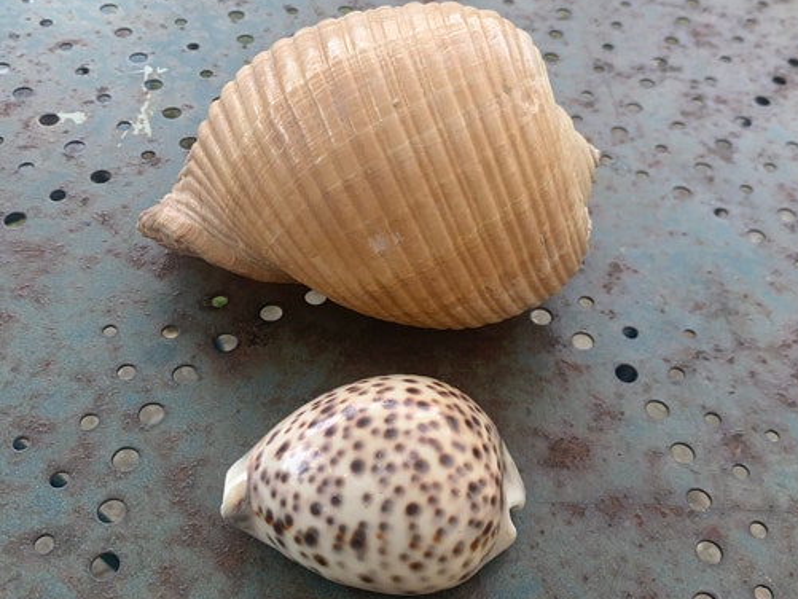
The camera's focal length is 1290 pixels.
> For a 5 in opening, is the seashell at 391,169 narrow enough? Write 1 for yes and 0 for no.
1
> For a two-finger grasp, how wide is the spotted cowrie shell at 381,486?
approx. 2.2 in
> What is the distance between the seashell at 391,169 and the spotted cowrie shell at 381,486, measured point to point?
approx. 3.5 in
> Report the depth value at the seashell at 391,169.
approx. 14.2 in
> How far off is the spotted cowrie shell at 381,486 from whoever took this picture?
approx. 12.8 in
